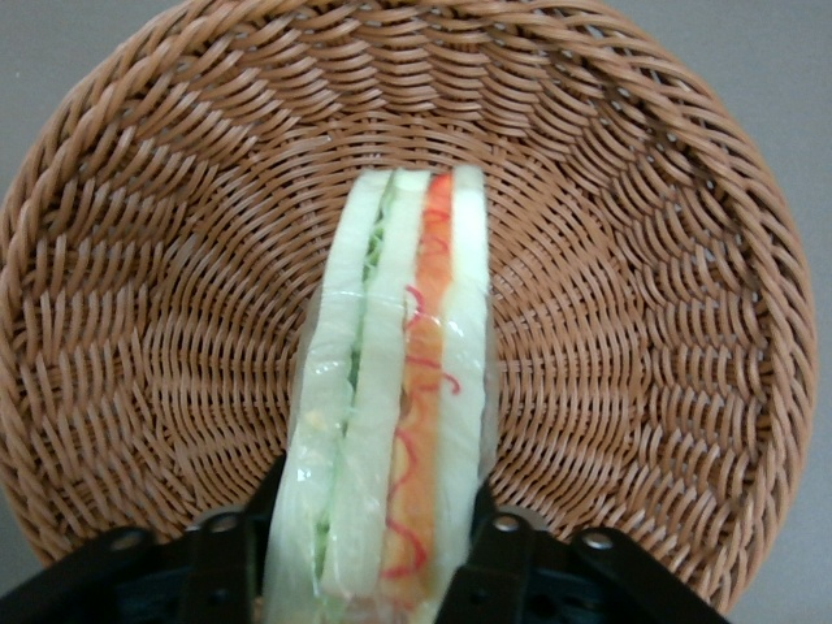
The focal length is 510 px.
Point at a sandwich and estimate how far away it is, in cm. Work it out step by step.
Position in the image: (389, 390)
Edges: (295, 383), (497, 416)
Apparent size = sqrt((497 - 295)^2 + (416 - 383)^2) = 205 px
Actual size: about 5.8 cm
Distance from the camera = focal length * actual size / apparent size = 510 * 5.8 / 205 = 14.4 cm
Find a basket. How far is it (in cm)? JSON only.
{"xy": [637, 260], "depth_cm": 20.5}
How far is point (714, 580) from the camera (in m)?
0.181
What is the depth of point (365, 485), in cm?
12.3
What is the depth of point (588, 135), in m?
0.180
